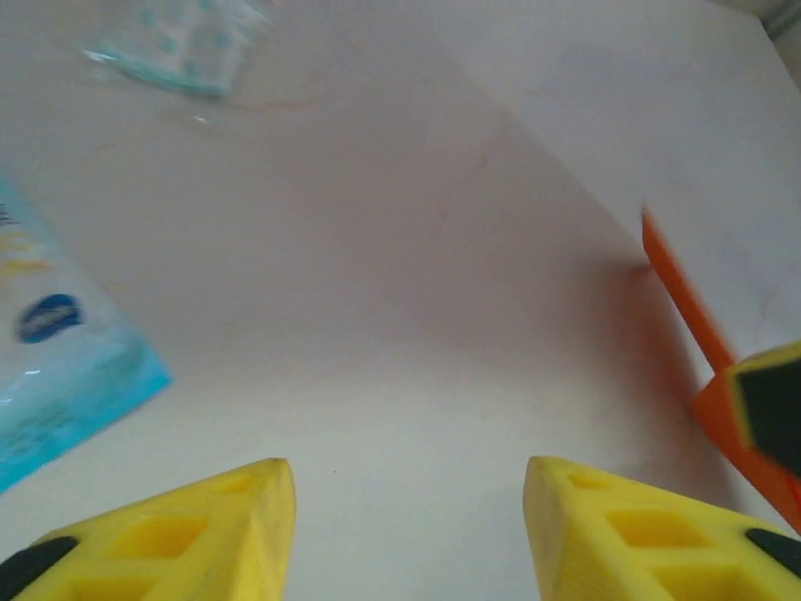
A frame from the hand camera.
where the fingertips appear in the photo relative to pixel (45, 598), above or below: Above
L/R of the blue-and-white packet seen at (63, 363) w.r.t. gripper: Left
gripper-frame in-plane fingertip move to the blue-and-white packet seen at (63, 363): Left by 13.4 cm / down by 3.2 cm
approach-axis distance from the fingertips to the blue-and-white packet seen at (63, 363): 9.0 cm
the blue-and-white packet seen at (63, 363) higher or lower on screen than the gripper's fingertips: Higher
